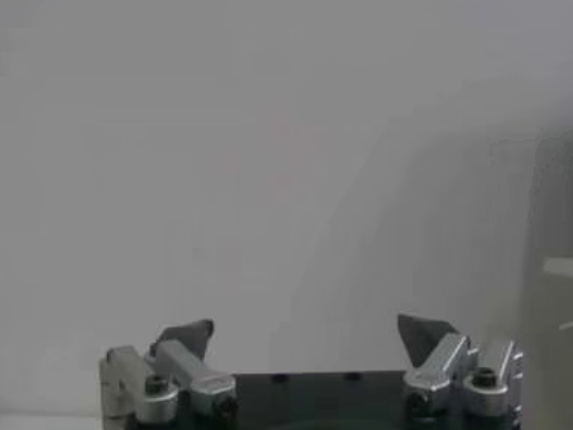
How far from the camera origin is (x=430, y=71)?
63.0 cm

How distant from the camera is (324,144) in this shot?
0.599m

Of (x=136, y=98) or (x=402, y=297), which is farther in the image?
(x=402, y=297)

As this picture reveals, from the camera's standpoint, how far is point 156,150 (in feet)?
1.817

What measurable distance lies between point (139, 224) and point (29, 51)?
21.0 cm

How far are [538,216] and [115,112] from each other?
0.544 m

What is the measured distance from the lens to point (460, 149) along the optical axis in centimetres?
64.0

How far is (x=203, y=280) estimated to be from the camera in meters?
0.561

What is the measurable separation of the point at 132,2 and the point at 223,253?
0.950 feet

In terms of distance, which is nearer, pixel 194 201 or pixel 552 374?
pixel 194 201

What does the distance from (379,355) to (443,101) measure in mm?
326

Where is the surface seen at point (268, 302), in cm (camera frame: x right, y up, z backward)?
(-2.1, -10.0, -57.6)

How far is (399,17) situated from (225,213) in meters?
0.322

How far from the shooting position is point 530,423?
645 mm

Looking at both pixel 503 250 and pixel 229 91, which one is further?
pixel 503 250

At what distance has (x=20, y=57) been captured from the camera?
52.2 cm

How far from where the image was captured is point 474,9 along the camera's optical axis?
642 mm

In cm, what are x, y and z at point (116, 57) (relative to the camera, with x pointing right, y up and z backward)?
(-18.2, 16.9, -54.4)

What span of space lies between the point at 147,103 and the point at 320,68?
204 mm

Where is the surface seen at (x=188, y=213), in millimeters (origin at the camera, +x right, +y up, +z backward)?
(-108, 1, -560)

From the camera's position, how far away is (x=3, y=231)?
1.697 feet
